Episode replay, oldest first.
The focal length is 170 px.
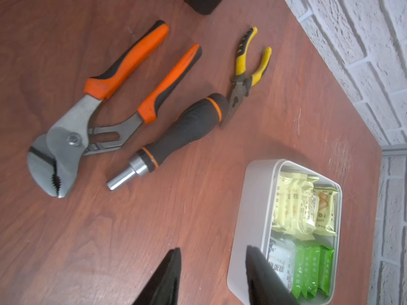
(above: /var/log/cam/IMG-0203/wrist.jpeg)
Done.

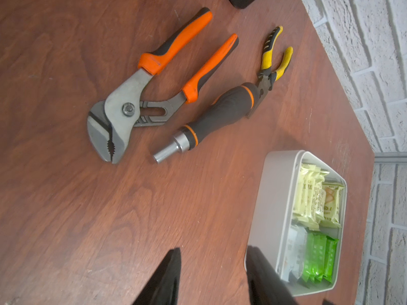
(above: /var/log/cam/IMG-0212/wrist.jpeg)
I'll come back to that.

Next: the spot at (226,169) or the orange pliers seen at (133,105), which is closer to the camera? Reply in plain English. For the spot at (226,169) versus the orange pliers seen at (133,105), closer to the camera is the orange pliers seen at (133,105).
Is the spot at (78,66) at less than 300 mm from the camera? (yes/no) yes
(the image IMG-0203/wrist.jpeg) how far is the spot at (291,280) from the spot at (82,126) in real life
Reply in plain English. Going straight from the spot at (82,126) to the spot at (291,280) covers 314 mm.
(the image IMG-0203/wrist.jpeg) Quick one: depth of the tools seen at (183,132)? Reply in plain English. The distance between the camera and the tools seen at (183,132) comes out to 183 mm.
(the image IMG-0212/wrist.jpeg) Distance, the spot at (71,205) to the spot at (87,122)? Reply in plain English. The actual distance between the spot at (71,205) and the spot at (87,122) is close to 64 mm.
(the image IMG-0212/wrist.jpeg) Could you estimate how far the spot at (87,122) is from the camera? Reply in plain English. The distance between the camera and the spot at (87,122) comes out to 145 mm.
